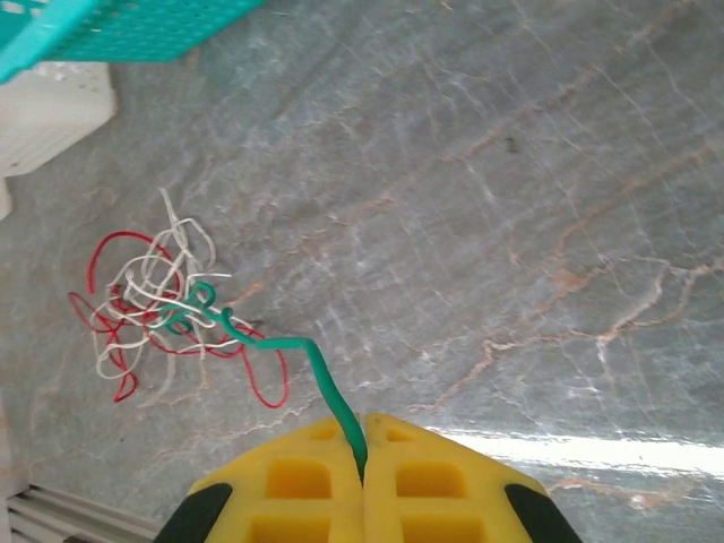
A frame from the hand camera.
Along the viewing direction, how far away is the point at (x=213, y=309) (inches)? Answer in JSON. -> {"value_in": 12.6}
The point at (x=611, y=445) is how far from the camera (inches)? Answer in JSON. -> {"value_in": 7.1}
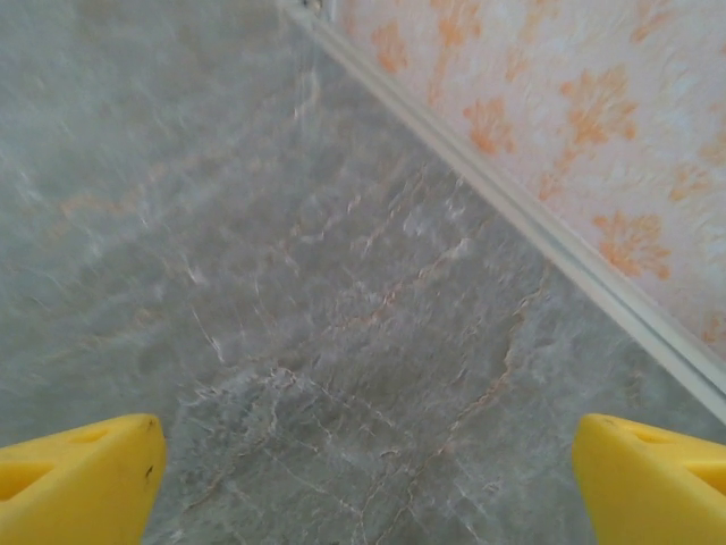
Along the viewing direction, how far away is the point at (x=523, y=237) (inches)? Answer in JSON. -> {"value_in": 9.9}
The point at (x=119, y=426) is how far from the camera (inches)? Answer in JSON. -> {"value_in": 3.3}
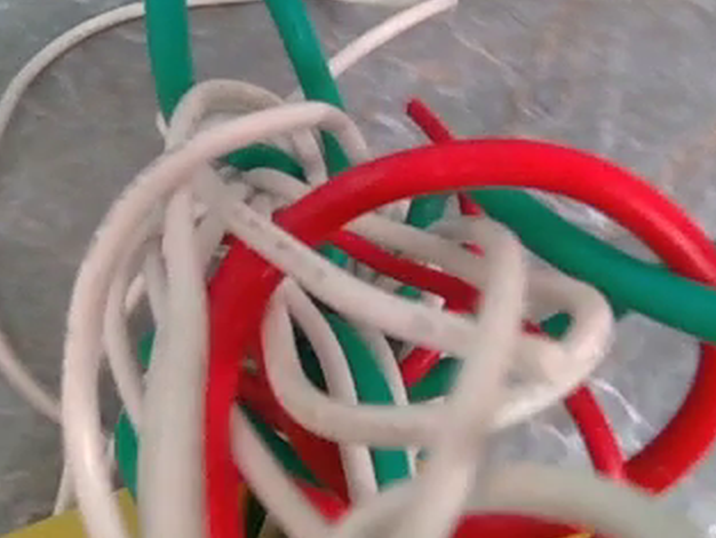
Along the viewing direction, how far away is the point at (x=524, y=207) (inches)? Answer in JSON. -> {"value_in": 2.6}
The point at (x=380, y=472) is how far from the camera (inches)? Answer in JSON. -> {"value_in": 2.6}
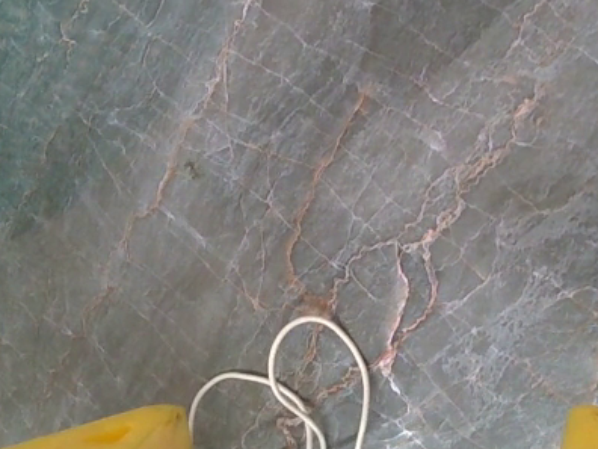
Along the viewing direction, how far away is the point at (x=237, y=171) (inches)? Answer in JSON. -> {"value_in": 7.6}
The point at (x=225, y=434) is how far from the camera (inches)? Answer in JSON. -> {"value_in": 8.6}
